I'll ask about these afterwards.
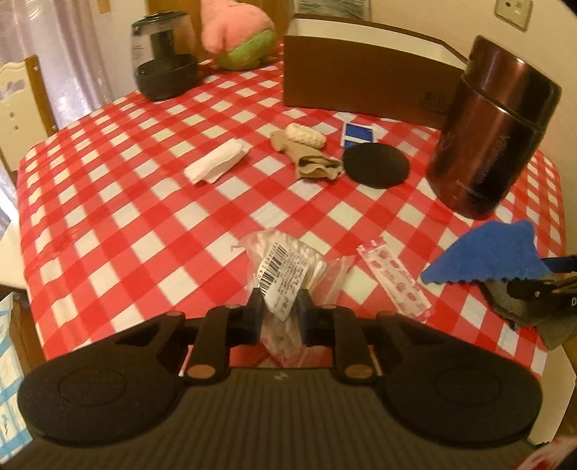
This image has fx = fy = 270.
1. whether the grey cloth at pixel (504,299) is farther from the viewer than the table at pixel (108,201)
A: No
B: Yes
A
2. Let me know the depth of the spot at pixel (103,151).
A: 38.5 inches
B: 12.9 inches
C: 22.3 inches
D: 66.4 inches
B
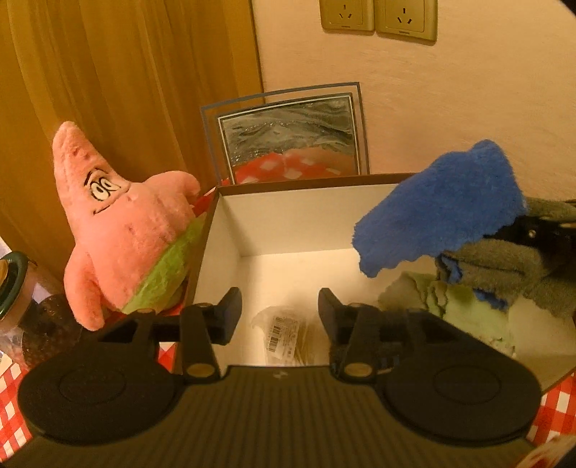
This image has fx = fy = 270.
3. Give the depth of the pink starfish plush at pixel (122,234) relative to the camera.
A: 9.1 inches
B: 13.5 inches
A
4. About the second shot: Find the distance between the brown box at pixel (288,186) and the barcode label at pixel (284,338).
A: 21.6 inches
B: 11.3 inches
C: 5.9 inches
C
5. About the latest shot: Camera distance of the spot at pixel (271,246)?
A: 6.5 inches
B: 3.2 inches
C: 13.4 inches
C
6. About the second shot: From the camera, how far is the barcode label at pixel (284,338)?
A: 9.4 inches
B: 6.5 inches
A
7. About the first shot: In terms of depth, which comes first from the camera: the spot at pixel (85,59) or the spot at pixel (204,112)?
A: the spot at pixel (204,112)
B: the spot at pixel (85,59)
A
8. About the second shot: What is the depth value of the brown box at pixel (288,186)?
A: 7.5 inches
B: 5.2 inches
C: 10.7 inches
C
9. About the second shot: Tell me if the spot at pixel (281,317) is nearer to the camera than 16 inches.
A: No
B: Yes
B
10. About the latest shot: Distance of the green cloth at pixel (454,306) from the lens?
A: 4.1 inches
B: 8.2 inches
B
